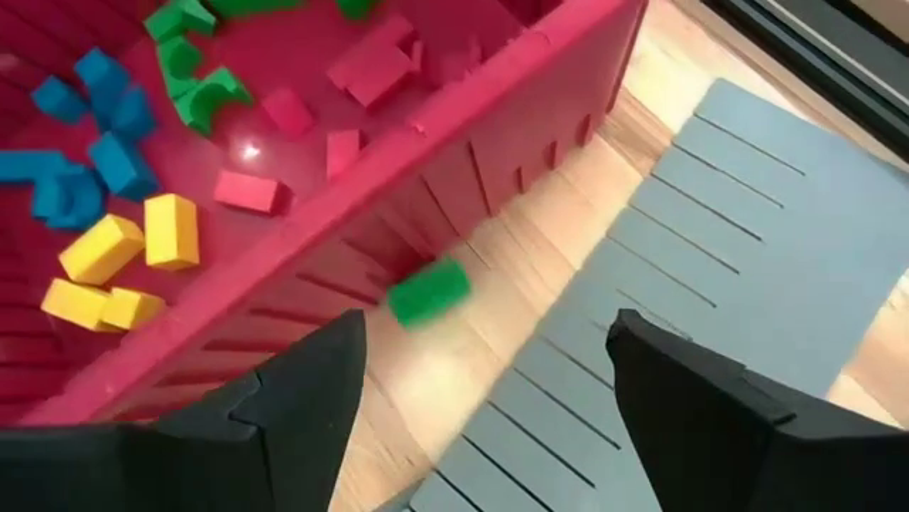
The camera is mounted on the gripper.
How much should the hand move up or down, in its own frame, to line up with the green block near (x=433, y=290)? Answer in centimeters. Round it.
Down 10 cm.

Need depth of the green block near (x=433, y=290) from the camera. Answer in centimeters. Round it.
36 cm.

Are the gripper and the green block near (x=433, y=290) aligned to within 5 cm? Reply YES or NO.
NO.

